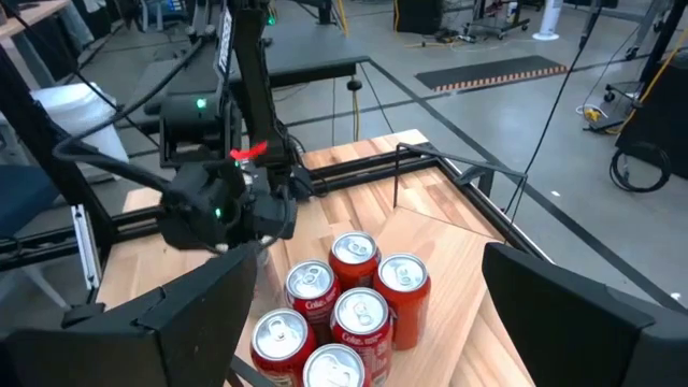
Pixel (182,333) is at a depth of 0.07 metres.
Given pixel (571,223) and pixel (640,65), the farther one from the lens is pixel (640,65).
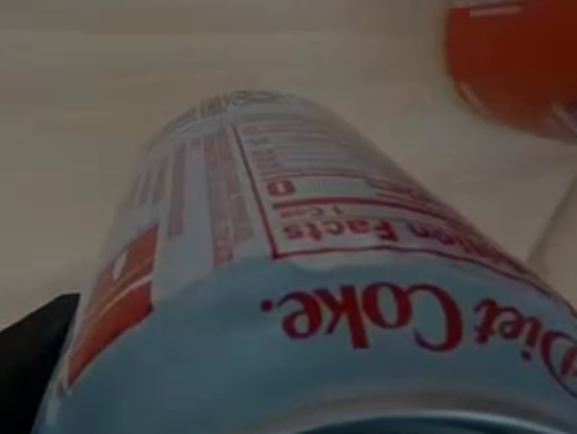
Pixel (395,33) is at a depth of 0.21 metres.
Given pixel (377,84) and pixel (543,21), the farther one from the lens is pixel (377,84).
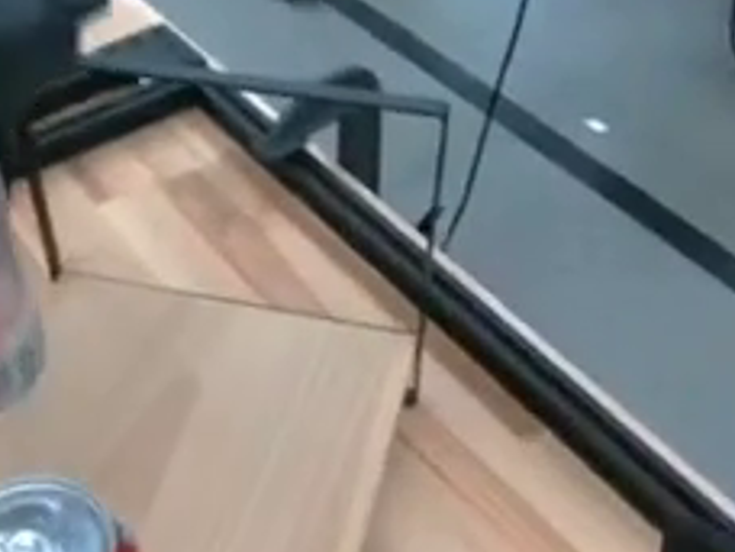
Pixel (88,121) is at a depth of 0.71 metres.
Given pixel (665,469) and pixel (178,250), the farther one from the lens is pixel (178,250).
